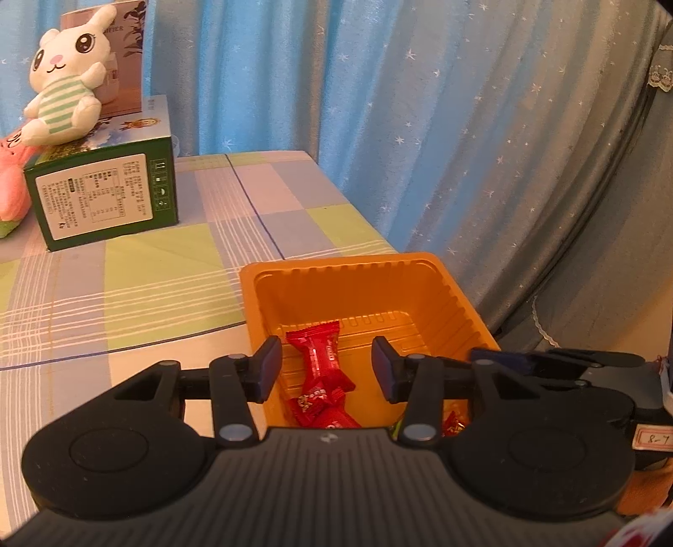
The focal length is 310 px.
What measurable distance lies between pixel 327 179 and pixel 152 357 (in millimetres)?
431

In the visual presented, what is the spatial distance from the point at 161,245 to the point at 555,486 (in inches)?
16.36

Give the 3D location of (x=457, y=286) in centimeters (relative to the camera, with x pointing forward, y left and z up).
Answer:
(31.5, -13.7, -2.1)

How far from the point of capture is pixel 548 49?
0.537 metres

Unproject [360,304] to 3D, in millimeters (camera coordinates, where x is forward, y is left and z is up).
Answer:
(333, -34, -40)

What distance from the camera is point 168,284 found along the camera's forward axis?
31.9 centimetres

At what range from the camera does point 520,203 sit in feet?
2.767

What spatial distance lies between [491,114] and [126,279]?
876 millimetres

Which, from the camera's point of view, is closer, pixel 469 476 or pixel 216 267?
pixel 469 476

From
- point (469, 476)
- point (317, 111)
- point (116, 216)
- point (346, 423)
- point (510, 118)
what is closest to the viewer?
point (469, 476)

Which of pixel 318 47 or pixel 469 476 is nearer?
pixel 469 476

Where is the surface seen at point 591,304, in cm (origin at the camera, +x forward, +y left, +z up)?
(78.3, -89.2, -12.9)

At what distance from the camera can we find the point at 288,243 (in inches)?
16.12

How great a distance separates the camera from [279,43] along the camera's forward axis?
525 mm

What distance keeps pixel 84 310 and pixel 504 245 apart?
1.090 m

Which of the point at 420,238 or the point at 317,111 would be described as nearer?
the point at 317,111

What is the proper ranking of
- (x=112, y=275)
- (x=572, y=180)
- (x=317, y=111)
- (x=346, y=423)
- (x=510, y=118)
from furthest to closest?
1. (x=572, y=180)
2. (x=510, y=118)
3. (x=317, y=111)
4. (x=112, y=275)
5. (x=346, y=423)

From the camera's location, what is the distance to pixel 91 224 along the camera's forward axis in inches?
12.50

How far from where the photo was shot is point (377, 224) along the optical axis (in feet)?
2.802

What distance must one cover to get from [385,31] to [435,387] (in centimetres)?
71.8

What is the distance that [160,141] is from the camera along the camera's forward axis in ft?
1.014

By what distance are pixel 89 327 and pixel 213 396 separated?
283 millimetres

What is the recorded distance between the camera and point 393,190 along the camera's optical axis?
0.782 meters
